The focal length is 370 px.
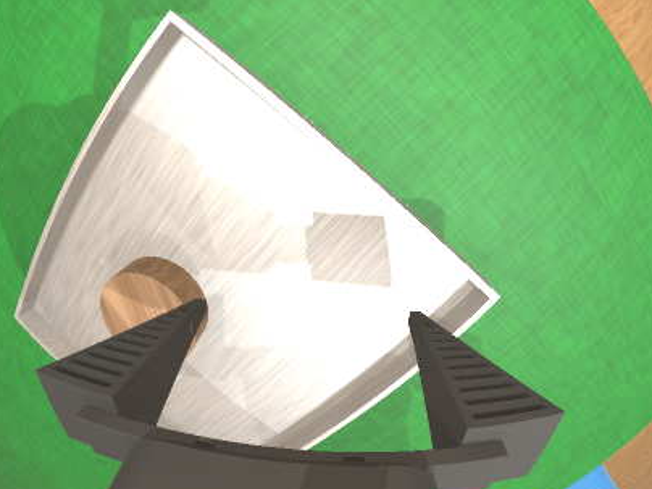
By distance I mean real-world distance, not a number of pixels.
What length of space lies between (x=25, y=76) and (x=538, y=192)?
0.943ft

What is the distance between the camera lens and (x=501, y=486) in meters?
0.248

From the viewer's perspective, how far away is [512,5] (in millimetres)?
127

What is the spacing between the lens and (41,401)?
0.238 meters

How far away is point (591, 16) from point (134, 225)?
0.258 m

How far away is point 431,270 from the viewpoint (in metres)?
0.171

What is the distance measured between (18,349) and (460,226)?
330mm

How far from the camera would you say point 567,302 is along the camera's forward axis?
0.181 metres

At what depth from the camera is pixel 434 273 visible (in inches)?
6.76

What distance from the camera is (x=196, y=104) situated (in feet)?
0.483

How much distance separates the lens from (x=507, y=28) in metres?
0.132

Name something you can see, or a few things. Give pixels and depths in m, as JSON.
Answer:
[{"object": "tray", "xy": [249, 249], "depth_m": 0.171}, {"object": "cylinder", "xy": [147, 294], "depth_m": 0.159}]

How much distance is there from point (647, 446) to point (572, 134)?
2.179m

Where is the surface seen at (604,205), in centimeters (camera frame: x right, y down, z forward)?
(15.1, -1.5, 16.0)

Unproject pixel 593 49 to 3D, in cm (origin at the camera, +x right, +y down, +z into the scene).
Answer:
(13.6, -9.2, 13.1)
